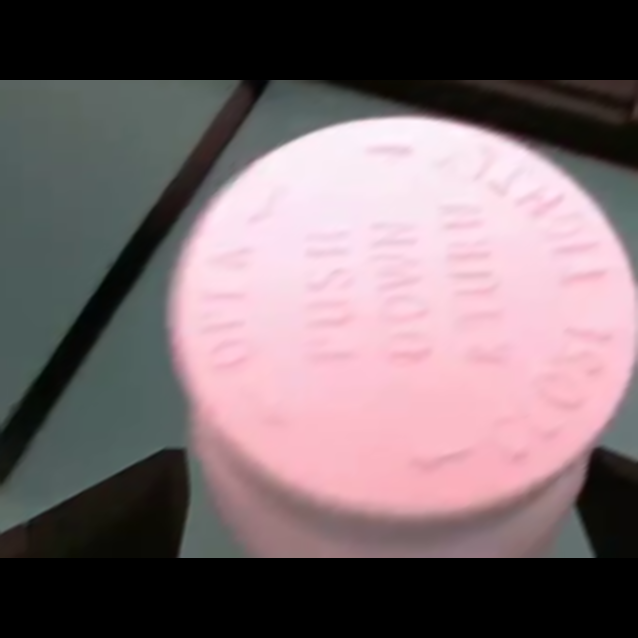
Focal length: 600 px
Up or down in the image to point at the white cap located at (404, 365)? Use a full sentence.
In the wrist camera frame, the gripper points at the white cap located at (404, 365) by going up.
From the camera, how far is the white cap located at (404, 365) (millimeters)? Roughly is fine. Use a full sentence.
The white cap located at (404, 365) is at a depth of 68 mm.
